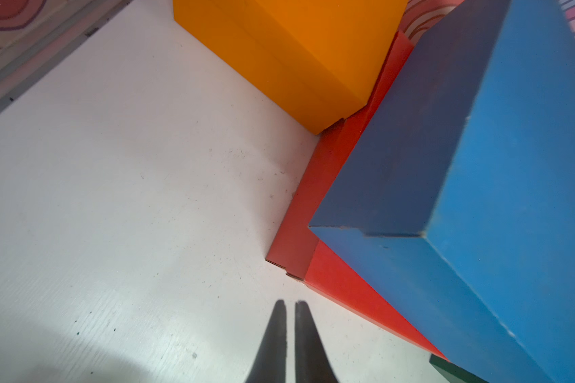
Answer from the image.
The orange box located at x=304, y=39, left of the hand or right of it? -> right
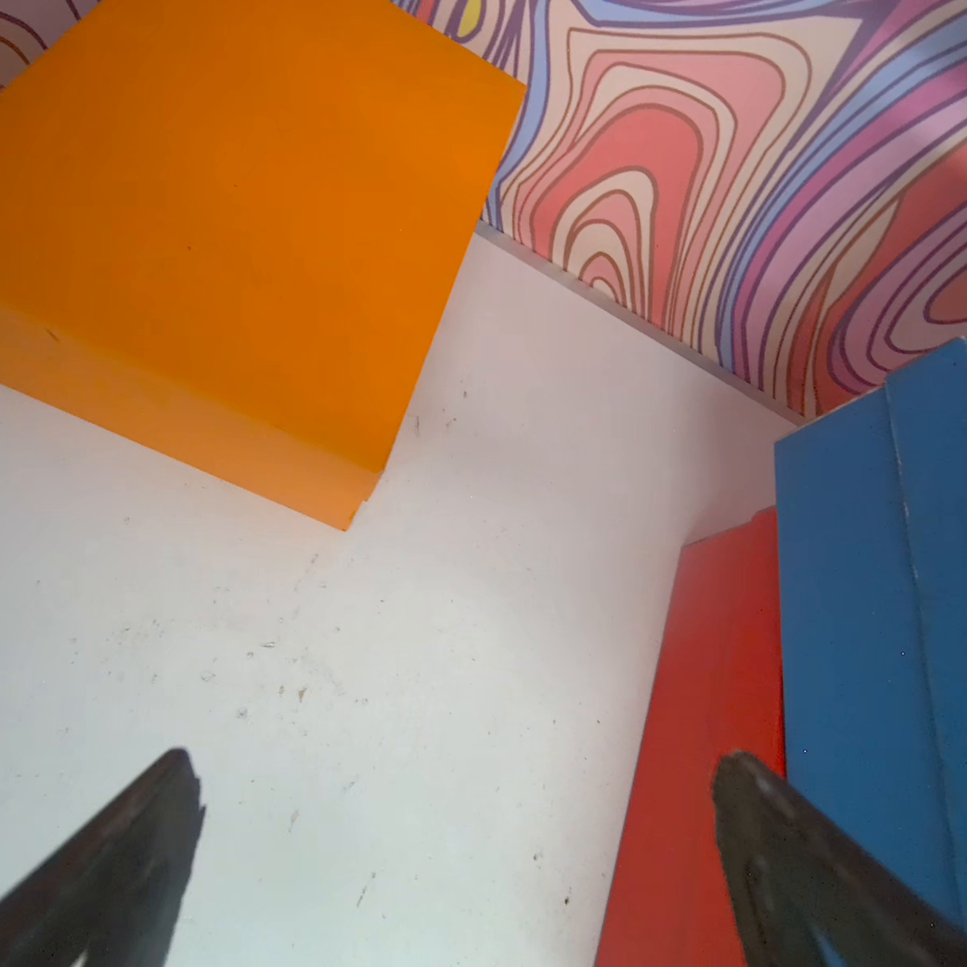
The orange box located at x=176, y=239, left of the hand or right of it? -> left
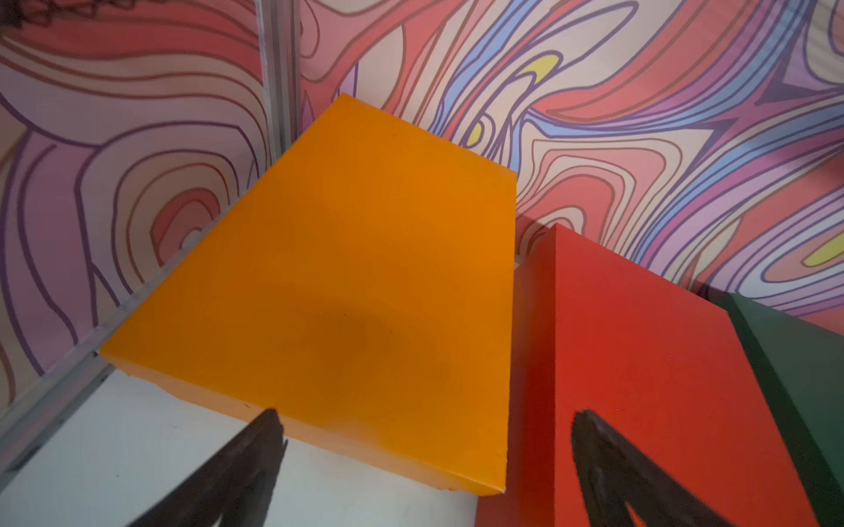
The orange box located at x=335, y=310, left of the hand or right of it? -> left
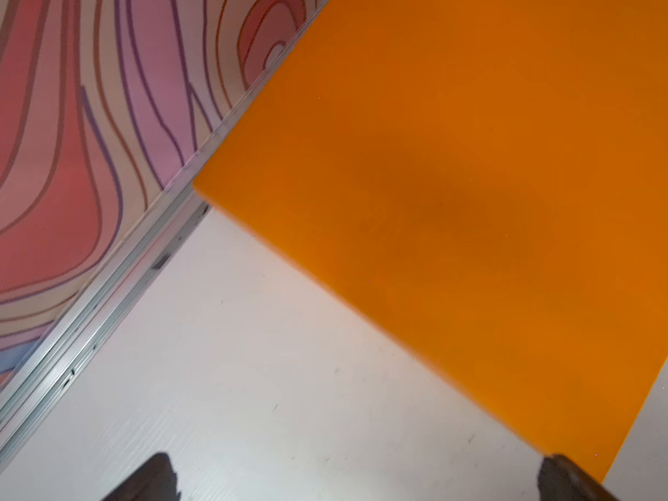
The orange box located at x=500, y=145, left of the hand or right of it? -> right
